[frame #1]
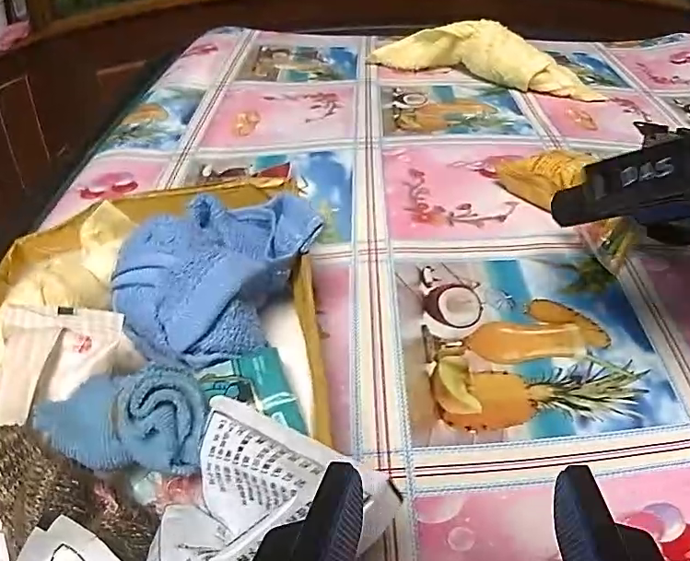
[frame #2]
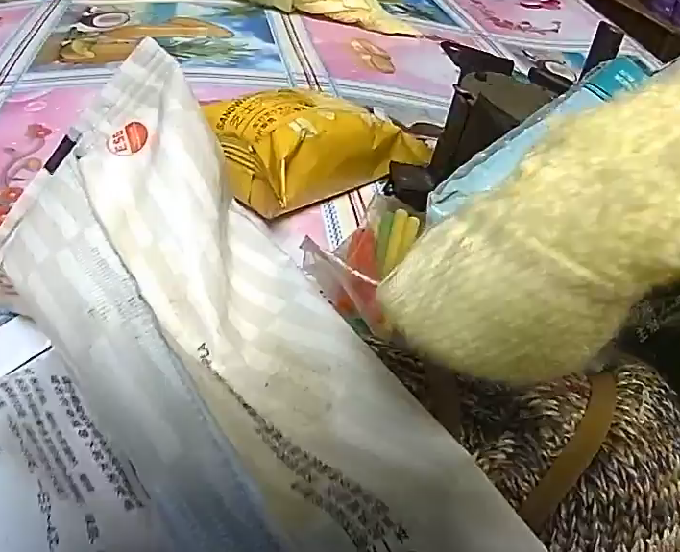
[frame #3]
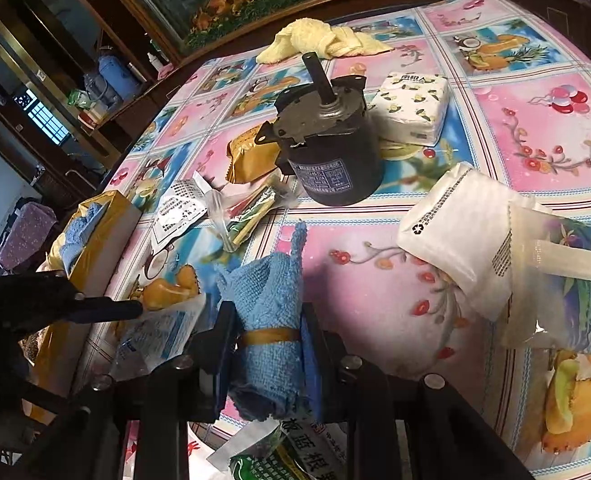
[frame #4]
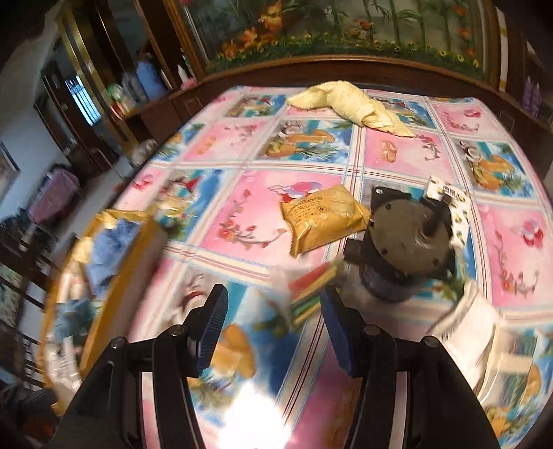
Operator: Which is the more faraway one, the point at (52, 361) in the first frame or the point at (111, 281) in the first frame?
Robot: It would be the point at (111, 281) in the first frame.
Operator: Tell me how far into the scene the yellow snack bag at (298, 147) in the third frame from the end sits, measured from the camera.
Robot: The depth is 18.4 cm.
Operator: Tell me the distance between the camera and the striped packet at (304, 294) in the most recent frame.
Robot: I'd say 14.6 cm.
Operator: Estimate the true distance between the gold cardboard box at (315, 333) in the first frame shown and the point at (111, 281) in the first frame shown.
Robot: 12.0 cm or so.
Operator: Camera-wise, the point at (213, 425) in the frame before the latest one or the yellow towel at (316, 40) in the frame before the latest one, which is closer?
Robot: Pretty sure it's the point at (213, 425) in the frame before the latest one.
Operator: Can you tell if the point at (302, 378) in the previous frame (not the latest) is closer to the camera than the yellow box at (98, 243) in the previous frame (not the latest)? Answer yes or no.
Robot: Yes.
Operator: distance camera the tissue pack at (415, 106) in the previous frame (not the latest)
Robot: It's about 16.1 cm away.
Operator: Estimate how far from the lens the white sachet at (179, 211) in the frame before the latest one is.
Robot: 23.4 cm, roughly.
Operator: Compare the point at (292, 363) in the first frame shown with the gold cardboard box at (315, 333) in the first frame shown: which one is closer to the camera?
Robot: The gold cardboard box at (315, 333) in the first frame shown is nearer.
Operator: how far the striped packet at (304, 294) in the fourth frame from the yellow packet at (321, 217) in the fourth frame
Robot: Around 5.9 cm, point to point.
